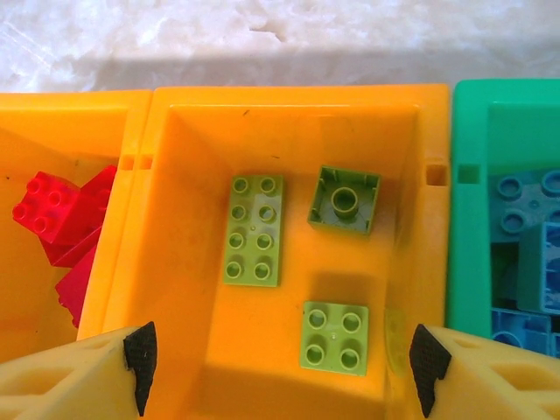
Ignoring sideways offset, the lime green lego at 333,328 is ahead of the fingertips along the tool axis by 5.5cm.
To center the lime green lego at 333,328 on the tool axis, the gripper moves 2.5cm to the right and 4.8cm down.
